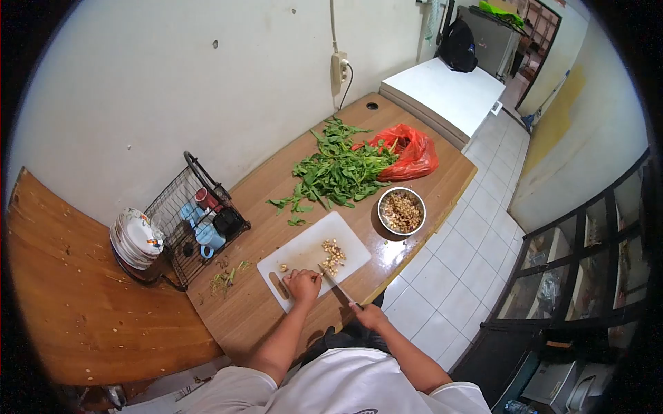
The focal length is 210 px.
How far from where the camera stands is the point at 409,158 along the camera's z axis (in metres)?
0.788

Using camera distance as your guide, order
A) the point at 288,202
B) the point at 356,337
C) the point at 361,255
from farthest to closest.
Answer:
1. the point at 288,202
2. the point at 361,255
3. the point at 356,337

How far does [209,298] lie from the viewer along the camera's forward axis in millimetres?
688

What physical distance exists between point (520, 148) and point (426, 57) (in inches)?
75.25

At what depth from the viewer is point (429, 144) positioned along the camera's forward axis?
836mm

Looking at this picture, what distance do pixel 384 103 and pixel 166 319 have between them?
1397mm

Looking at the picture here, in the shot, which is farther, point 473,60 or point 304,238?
point 473,60

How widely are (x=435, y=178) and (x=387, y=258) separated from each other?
0.413 meters

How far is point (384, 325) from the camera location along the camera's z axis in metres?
0.509

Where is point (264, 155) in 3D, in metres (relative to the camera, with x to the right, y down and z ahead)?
(-0.298, -0.254, 0.887)

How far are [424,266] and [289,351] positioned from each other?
123.8 cm

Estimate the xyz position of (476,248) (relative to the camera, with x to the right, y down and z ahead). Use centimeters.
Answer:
(117.8, 29.2, 140.3)

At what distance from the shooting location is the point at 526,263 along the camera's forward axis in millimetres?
1163

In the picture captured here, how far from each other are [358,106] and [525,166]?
2.281 metres

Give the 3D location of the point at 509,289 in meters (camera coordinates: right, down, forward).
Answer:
(1.402, 0.608, 1.138)

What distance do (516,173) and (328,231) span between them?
237.4cm

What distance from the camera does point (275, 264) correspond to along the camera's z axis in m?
0.738

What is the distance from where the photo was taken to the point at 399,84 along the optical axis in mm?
979

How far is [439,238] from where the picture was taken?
1.464 m

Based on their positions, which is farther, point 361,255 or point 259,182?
point 259,182

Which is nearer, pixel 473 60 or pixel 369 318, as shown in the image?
pixel 369 318

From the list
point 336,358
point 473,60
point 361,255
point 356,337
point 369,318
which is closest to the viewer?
point 336,358

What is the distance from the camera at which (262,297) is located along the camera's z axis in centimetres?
69.8
